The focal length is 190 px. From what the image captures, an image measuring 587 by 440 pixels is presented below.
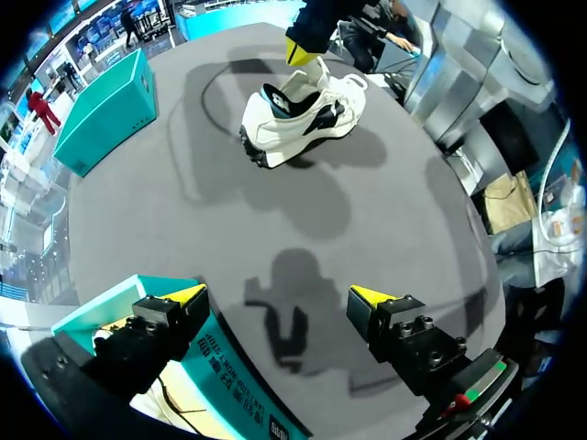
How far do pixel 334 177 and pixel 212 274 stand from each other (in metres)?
0.256

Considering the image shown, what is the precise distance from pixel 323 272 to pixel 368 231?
10.2 centimetres

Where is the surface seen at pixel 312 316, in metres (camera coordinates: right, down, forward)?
(0.036, 0.143, 0.258)

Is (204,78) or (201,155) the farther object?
(204,78)

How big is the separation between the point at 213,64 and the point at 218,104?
0.252 meters

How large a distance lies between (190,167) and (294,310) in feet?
0.999

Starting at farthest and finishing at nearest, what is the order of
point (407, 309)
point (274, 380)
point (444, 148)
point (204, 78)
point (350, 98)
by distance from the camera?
point (444, 148)
point (204, 78)
point (350, 98)
point (274, 380)
point (407, 309)

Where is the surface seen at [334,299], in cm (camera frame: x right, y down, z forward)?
(6.9, 11.9, 26.7)

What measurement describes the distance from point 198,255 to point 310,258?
6.78 inches

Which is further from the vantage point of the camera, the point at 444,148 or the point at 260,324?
the point at 444,148

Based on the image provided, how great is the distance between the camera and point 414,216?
1.023ft

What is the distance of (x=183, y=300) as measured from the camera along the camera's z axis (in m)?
0.080

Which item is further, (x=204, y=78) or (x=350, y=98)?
(x=204, y=78)

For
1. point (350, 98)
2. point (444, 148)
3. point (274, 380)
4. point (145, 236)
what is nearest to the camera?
point (274, 380)

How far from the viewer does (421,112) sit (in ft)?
1.849

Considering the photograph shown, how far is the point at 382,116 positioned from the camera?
0.386 metres

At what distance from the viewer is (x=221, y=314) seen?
25.1 cm

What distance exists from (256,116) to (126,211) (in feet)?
1.018

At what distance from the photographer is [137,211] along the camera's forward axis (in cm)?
28.9

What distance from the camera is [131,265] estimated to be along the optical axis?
259 millimetres

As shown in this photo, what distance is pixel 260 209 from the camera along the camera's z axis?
303 millimetres

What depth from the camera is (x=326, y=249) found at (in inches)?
11.36

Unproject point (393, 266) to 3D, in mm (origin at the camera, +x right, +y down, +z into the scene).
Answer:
(176, 78, 284)
